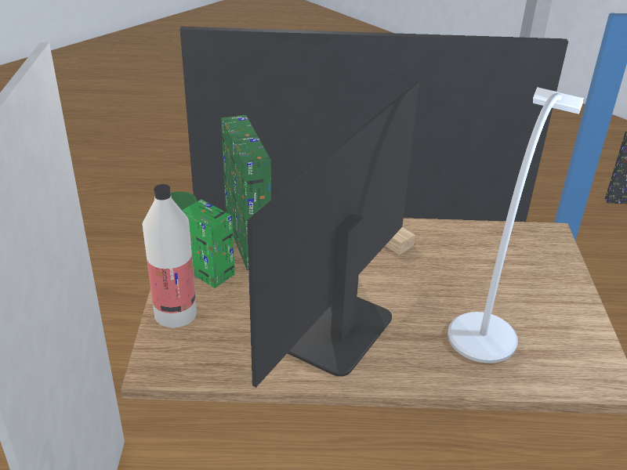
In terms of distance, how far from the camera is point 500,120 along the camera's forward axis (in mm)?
2104

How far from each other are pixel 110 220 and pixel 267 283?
237.9cm

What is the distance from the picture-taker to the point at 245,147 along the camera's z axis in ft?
5.23

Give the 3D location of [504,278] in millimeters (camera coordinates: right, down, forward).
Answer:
(431, 98, 1712)

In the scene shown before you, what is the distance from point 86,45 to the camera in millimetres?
5020

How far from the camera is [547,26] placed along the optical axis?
4.48 meters

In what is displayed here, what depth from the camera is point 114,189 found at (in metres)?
3.63

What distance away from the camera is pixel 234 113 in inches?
82.90

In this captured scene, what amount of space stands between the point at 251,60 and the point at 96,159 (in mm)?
2066

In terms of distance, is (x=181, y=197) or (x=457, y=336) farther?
(x=181, y=197)

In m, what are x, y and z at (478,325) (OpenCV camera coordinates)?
(0.339, 0.186, 1.559)

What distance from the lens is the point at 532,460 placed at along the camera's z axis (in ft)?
7.97

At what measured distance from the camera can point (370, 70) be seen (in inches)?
79.64

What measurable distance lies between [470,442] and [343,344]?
1.16 metres

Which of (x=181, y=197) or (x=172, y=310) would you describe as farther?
(x=181, y=197)

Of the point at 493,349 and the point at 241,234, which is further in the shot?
the point at 241,234

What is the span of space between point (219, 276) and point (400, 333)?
412 millimetres
